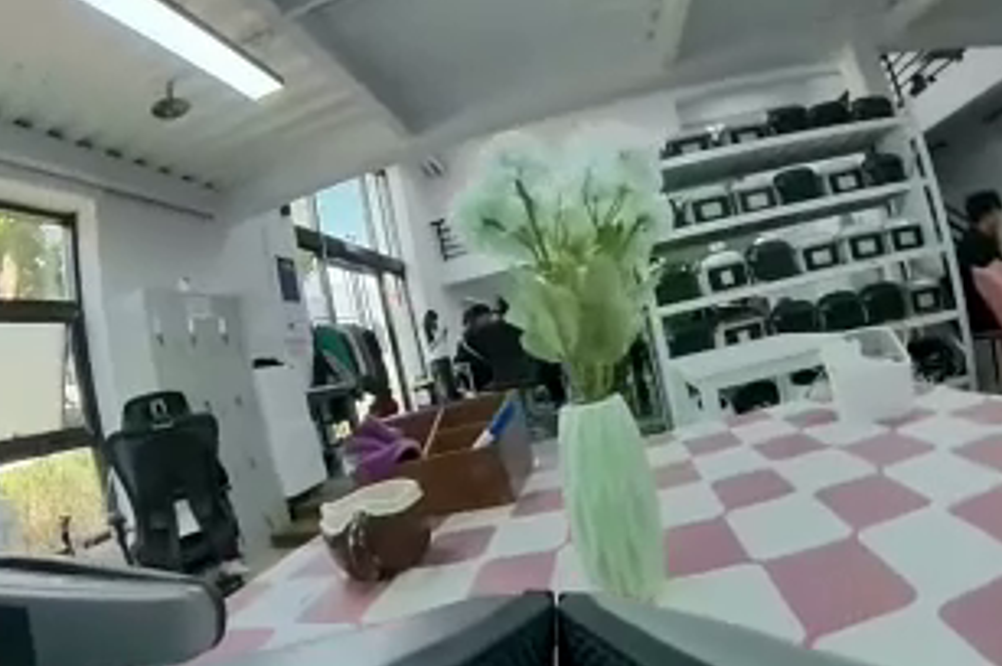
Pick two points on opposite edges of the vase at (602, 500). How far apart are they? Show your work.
Real size ≈ 5.3 cm
Edges: (565, 506), (658, 493)
Apparent size = √((658 - 565)² + (506 - 493)²) = 94 px
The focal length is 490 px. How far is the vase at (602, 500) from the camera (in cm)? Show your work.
Distance = focal length · real size / apparent size = 490 · 5.3 / 94 = 27.6 cm
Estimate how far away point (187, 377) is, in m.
2.666
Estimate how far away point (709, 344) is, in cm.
283.8
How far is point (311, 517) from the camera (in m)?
3.279
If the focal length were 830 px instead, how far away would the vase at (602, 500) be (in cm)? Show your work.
Distance = focal length · real size / apparent size = 830 · 5.3 / 94 = 46.8 cm
